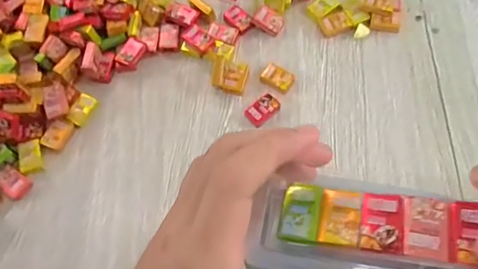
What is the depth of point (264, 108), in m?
0.347
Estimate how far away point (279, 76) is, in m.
0.360
